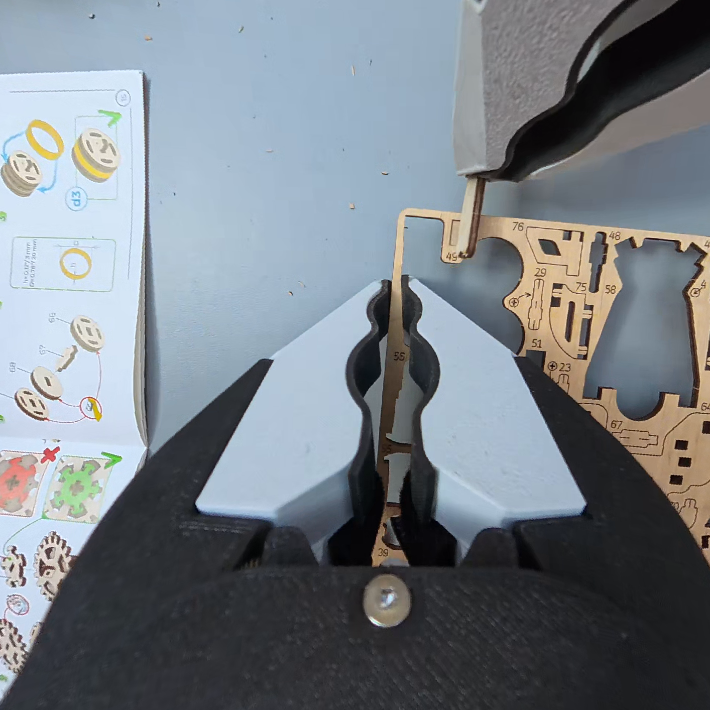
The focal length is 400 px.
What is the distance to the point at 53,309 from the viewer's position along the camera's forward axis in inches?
7.19

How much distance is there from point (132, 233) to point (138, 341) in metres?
0.043

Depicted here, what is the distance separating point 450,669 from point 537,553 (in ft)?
0.068

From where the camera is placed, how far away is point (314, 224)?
0.156 m

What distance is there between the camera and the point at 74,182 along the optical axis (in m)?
0.174

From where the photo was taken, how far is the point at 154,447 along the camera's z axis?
0.184 metres

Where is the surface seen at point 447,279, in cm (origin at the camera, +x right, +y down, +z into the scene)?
(3.6, -2.9, 14.8)

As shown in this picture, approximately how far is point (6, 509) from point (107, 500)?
0.146ft

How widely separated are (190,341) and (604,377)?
0.531ft

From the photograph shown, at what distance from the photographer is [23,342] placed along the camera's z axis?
18.7 cm

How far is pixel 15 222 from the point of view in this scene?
0.182 m

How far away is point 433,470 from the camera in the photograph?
71 mm

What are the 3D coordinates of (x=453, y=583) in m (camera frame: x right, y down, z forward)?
(0.013, 0.029, 0.053)

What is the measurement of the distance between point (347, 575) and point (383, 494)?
3.96 inches

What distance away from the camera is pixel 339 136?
0.487 feet

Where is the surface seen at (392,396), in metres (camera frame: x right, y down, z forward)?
(0.015, 0.015, 0.148)

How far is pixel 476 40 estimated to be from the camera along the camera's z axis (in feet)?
0.200
